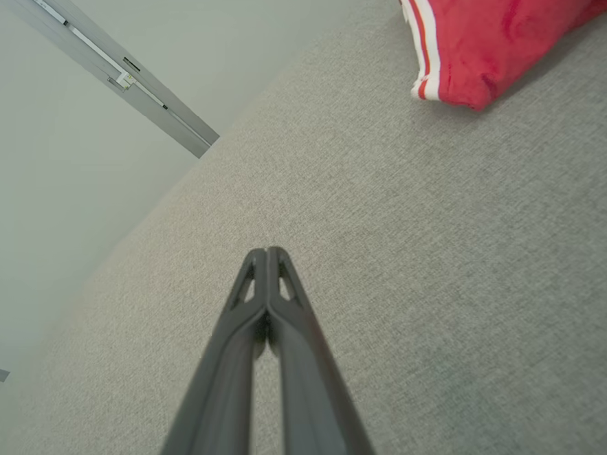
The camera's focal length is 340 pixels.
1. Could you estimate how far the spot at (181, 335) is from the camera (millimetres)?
248 millimetres.
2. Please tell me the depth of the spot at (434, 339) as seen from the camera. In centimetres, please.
15.6 centimetres.
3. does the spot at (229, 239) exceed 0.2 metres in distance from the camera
Yes.
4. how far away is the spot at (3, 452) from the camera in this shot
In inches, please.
13.1 inches.
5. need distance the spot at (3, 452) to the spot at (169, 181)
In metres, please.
0.524 metres.
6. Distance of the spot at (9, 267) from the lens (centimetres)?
67.1 centimetres.
